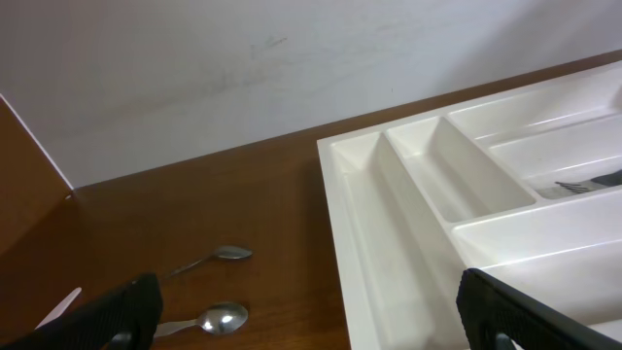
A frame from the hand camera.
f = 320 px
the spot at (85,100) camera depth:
56 cm
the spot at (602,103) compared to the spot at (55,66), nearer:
the spot at (602,103)
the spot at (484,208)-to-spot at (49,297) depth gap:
5 cm
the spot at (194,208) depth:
47 cm
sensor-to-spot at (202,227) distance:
42 cm
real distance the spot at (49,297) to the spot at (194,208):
20 cm
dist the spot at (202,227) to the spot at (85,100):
36 cm
